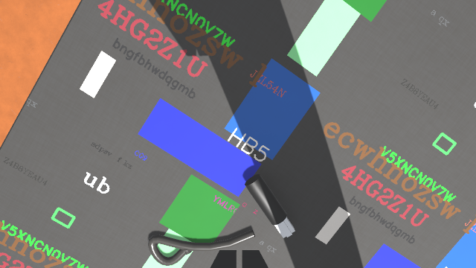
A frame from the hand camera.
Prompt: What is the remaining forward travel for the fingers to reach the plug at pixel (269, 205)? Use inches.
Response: 4.7 in forward.

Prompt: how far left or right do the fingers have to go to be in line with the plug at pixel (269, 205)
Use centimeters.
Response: For the plug at pixel (269, 205): 2.4 cm right.

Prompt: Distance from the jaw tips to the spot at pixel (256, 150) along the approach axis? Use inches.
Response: 5.2 in or so.

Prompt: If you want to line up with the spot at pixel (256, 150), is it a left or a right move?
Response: The spot at pixel (256, 150)? right.

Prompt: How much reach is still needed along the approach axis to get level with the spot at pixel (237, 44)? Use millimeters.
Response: Approx. 127 mm.

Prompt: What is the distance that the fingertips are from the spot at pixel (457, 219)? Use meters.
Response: It measures 0.241 m.

